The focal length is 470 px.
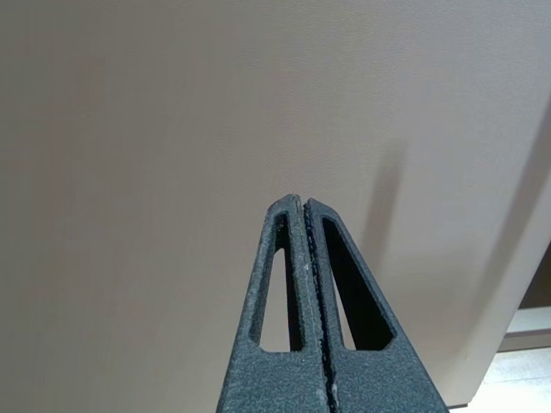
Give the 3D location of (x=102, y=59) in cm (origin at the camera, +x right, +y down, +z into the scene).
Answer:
(-13.9, -11.8, 37.7)

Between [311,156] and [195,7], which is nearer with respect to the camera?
[195,7]

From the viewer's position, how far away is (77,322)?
557mm

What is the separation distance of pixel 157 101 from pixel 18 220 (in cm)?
19.5

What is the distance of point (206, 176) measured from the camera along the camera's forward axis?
45.5 centimetres

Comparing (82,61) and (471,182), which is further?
(471,182)

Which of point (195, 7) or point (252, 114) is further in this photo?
point (252, 114)

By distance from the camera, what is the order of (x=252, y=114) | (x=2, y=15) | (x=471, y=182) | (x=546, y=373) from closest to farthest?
1. (x=2, y=15)
2. (x=252, y=114)
3. (x=471, y=182)
4. (x=546, y=373)

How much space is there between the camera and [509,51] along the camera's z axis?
422mm

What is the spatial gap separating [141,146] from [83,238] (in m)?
0.131

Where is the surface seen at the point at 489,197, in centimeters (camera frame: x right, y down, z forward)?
(23.5, -0.9, 52.5)

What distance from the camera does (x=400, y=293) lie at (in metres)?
0.606

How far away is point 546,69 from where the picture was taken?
43.8 centimetres

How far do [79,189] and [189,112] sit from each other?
0.135 metres

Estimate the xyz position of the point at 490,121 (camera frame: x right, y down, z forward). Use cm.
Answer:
(20.8, -8.2, 46.4)

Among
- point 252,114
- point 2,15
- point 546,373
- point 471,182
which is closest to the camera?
point 2,15

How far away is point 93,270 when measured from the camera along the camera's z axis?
0.510 metres

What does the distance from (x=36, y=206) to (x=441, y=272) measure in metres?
0.473

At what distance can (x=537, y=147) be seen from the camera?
49.2cm

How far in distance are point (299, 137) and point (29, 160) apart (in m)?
0.248

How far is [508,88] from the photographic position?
0.444m

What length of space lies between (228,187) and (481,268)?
1.151ft

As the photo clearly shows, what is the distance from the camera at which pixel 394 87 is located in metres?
0.427
